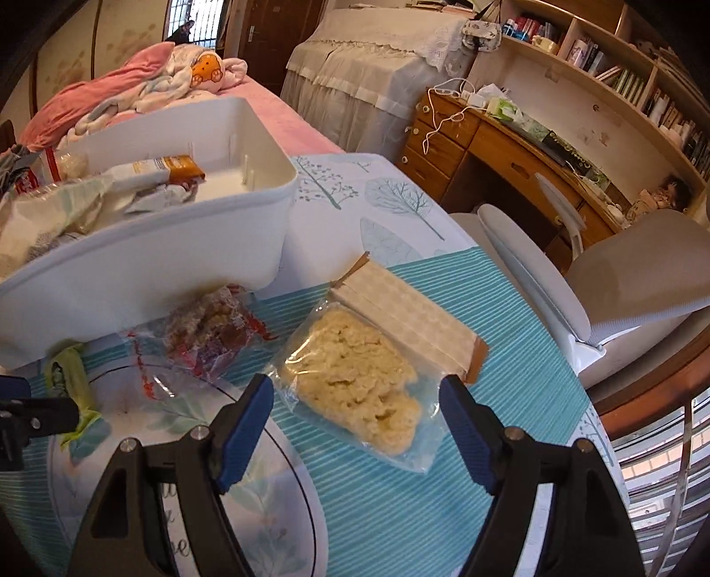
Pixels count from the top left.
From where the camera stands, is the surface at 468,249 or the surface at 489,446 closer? the surface at 489,446
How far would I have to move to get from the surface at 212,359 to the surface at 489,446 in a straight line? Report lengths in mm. 139 mm
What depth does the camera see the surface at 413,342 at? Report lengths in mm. 181 mm
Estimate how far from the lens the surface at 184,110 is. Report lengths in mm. 205 mm
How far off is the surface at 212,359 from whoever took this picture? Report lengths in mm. 136 mm
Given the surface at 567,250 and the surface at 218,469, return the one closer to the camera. the surface at 218,469
